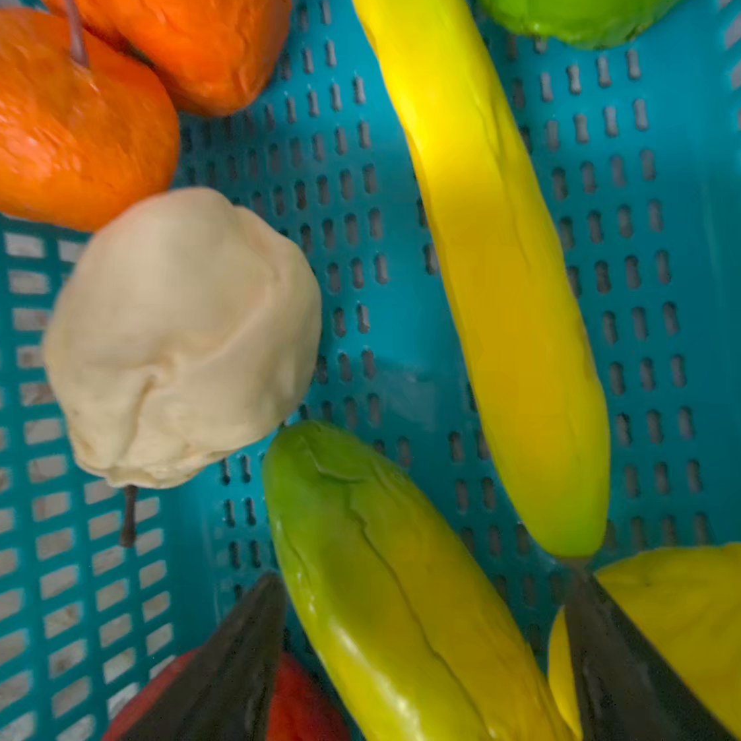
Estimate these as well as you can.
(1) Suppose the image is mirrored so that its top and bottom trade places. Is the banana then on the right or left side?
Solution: Right
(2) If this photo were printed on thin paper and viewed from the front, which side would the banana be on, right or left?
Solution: Right
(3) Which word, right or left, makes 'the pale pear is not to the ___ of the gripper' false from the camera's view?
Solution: Left
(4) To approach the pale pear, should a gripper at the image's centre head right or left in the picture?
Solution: Left
